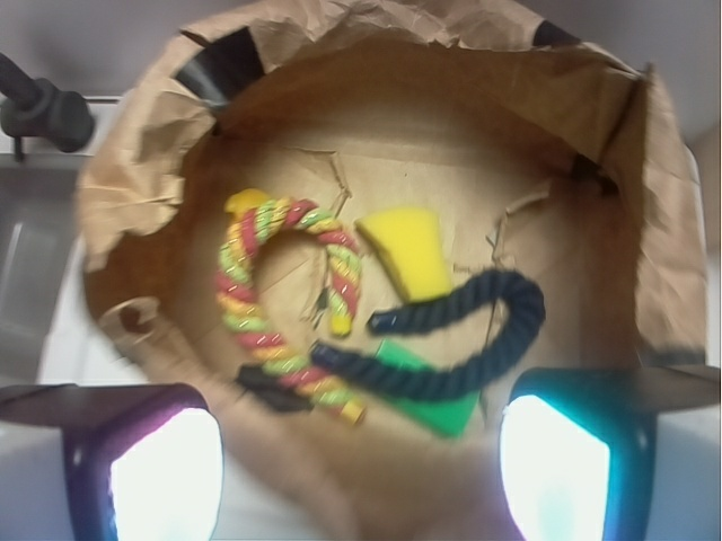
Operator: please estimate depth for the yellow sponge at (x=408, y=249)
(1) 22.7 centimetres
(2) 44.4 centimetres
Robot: 1
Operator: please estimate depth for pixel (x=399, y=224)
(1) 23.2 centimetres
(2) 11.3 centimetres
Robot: 1
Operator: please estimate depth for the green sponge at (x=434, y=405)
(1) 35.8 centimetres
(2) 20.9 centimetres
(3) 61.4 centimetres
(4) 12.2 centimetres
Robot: 2
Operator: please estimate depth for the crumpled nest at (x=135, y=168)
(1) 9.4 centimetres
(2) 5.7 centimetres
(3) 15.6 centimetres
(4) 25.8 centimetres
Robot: 3
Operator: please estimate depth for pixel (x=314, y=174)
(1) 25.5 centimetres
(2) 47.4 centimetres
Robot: 1
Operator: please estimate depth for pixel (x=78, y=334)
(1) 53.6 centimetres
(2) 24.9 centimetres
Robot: 2
